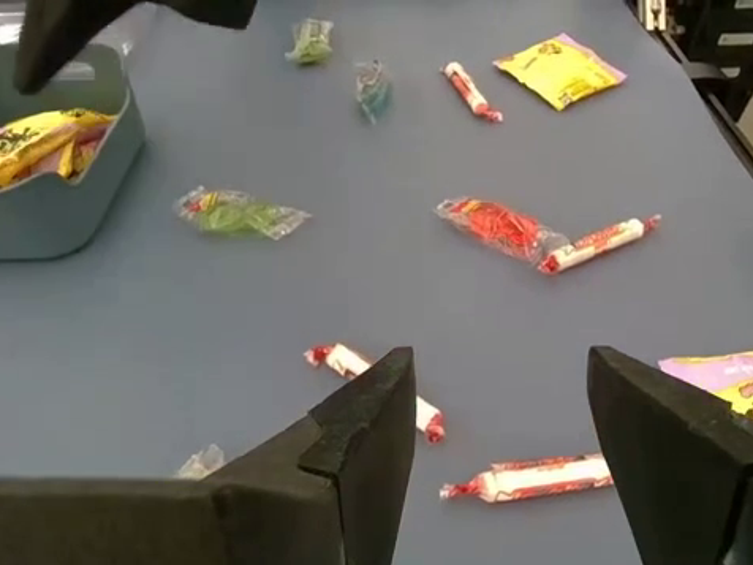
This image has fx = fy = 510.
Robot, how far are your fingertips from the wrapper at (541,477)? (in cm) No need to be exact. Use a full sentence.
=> Measured at the fingertips, my distance to the wrapper at (541,477) is 13 cm.
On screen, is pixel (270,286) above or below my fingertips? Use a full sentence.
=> In the photo, pixel (270,286) is above the fingertips.
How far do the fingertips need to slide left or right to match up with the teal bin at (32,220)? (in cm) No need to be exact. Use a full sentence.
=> To be in line with the teal bin, the fingertips should slide 24 cm left.
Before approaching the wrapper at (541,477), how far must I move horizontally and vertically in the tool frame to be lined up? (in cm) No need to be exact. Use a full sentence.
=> The alignment correction needed for the wrapper at (541,477) in the tool frame is 3 cm right and 9 cm down.
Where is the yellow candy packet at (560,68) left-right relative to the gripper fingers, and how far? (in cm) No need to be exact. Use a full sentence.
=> The left/right displacement of the yellow candy packet at (560,68) relative to the tool tip is 8 cm right.
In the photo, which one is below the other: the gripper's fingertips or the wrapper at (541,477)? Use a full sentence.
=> The wrapper at (541,477) appears below the gripper's fingertips in the photo.
